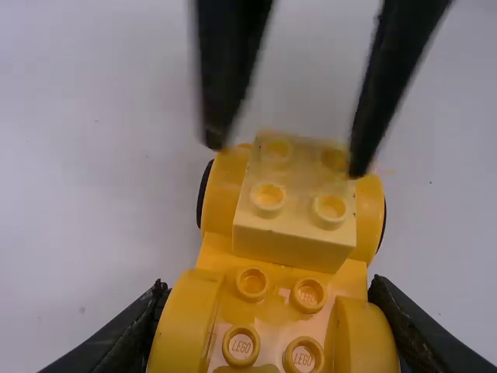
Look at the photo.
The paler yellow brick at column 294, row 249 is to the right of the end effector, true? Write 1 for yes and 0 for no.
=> 1
